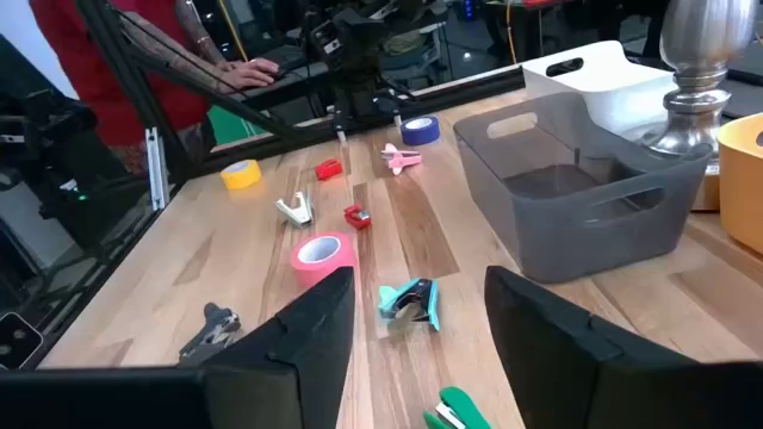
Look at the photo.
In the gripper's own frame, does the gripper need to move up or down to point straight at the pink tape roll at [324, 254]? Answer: You'd move down.
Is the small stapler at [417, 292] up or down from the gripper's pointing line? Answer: It's down.
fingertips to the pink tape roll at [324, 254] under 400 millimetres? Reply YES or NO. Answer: YES
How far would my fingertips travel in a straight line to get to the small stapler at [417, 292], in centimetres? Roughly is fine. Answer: It's 20 centimetres.
